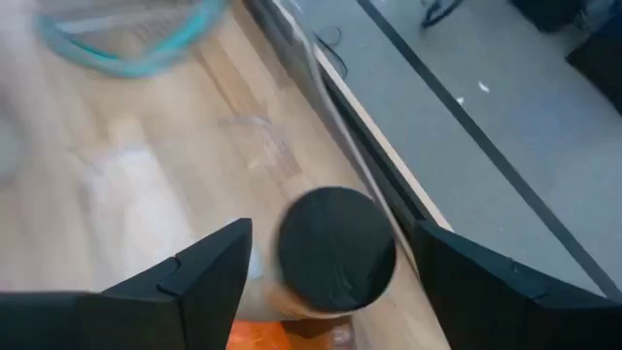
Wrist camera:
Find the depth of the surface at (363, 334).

8.0 inches

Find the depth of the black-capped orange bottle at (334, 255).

4.3 inches

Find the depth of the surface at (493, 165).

54.0 inches

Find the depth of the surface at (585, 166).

56.1 inches

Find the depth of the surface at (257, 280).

8.2 inches

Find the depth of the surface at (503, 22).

69.1 inches

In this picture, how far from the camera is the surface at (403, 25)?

64.6 inches

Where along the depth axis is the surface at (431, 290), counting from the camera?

3.6 inches

